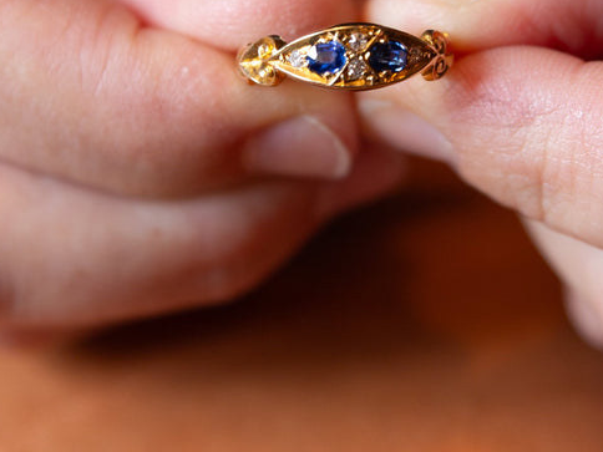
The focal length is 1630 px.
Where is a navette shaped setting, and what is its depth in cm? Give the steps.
Location: (346, 56)
Edges: (237, 61), (449, 54)
Apparent size = √((449 - 237)² + (61 - 54)²) = 212 px
Real size ≈ 1.8 cm
Distance = focal length × real size / apparent size = 1630 × 1.8 / 212 = 13.8 cm
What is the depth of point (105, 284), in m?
0.156
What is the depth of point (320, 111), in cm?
14.9
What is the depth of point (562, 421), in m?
0.157
